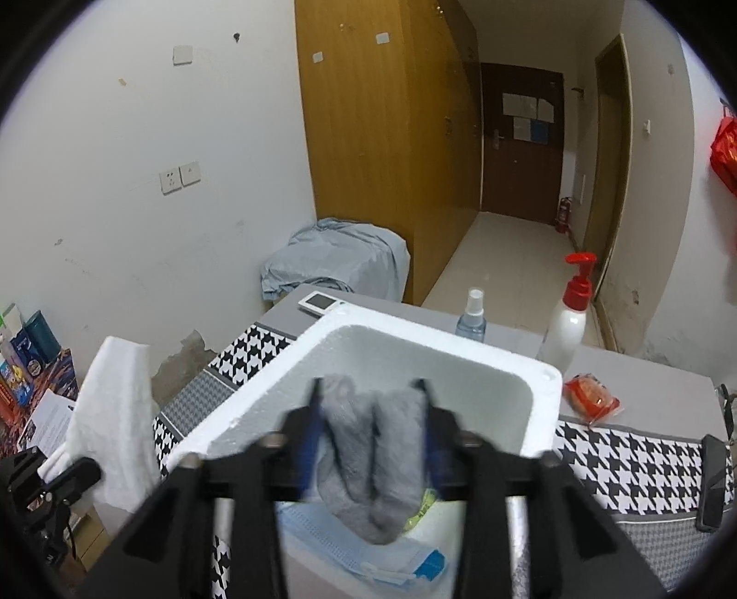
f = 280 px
the red packet at (592, 396) depth (centimeters) ... 26.4
the blue face mask at (350, 544) depth (centimeters) ... 18.4
the spray bottle at (472, 318) distance from viewpoint (centimeters) ... 29.5
closer to camera (point (138, 215) vs the grey cloth at (369, 461)) ... grey cloth at (369, 461)
d(the grey cloth at (369, 461), the blue face mask at (350, 544)) (centimeters) ... 17.3
camera proximity the red-capped pump bottle at (571, 318) vs the foam box at (438, 346) ... foam box
distance camera to point (459, 445) (centimeters) ... 7.2
